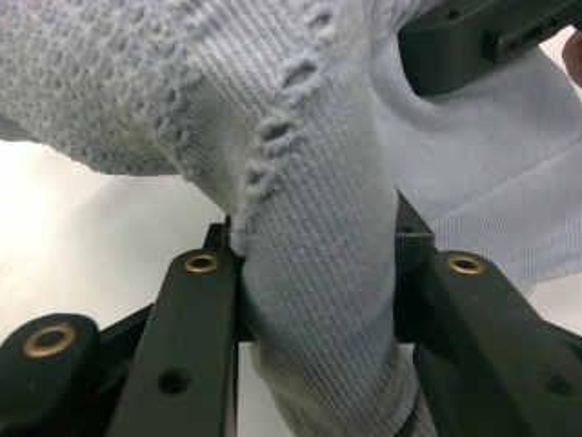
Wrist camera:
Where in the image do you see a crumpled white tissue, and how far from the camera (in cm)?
I'd need a view that shows the crumpled white tissue, and this one doesn't.
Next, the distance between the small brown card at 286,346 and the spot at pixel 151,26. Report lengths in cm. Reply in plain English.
I can't spot any small brown card.
Say the depth of the knit at 324,274. Report lengths in cm. Reply in plain English.
Along the camera's viewing axis, the knit at 324,274 is 7 centimeters out.
